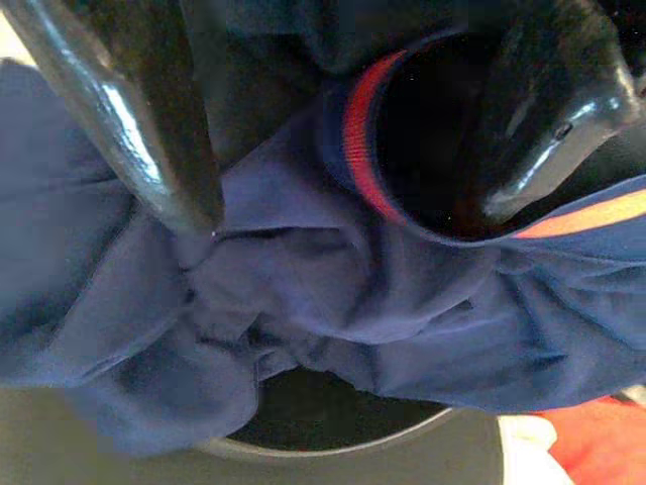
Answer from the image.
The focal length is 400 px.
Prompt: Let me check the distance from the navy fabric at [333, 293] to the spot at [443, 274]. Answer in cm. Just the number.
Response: 4.2

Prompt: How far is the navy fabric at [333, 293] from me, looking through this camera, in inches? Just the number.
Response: 6.2

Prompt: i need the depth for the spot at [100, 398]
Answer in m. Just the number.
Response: 0.153

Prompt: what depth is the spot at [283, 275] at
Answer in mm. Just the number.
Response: 161

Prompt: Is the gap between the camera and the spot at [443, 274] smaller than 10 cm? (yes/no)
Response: No

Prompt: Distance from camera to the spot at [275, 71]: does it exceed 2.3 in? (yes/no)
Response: Yes

